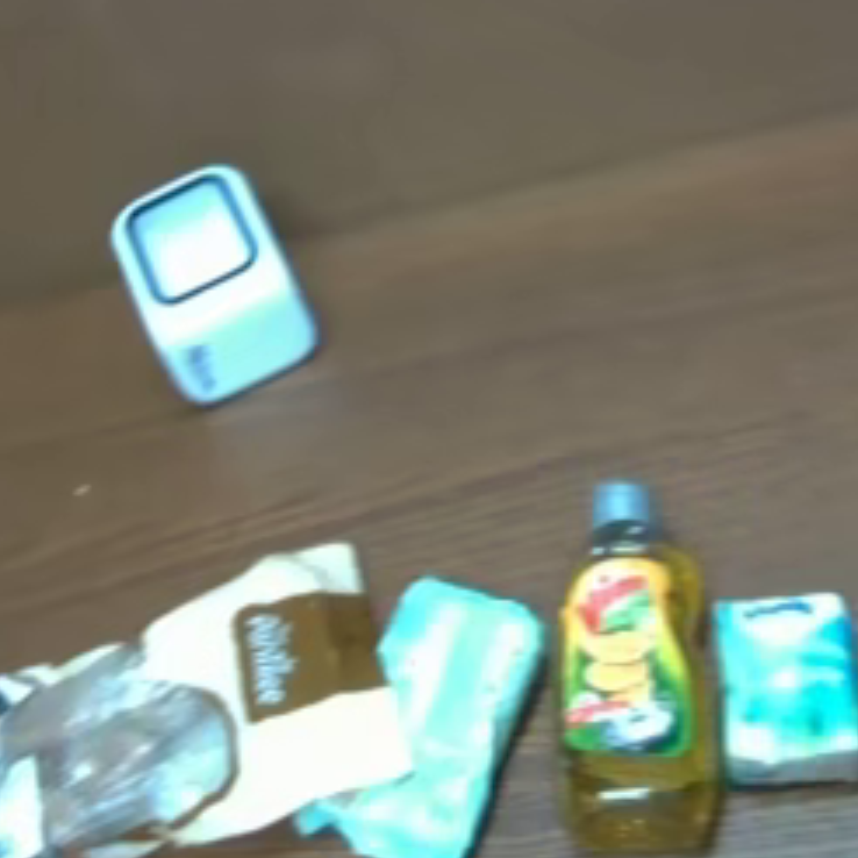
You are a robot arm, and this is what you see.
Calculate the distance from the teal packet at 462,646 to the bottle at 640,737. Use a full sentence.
The distance separating the teal packet at 462,646 and the bottle at 640,737 is roughly 9.8 centimeters.
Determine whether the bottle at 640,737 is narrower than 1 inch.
no
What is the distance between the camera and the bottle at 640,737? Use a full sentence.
The distance from the camera to the bottle at 640,737 is 42.9 centimeters.
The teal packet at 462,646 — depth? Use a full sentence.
In this image, the depth of the teal packet at 462,646 is roughly 49.8 centimeters.
